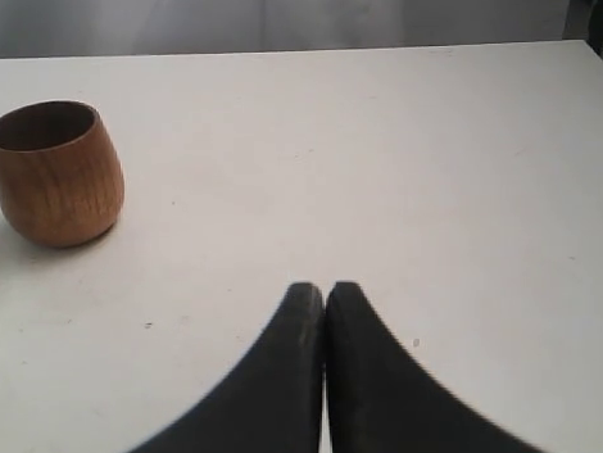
sensor-to-wooden cup @ (57, 173) distance	0.39 m
pixel (601, 447)–the wooden cup @ (57, 173) distance	0.33 m
pixel (217, 28)–pixel (459, 357) distance	0.66 m
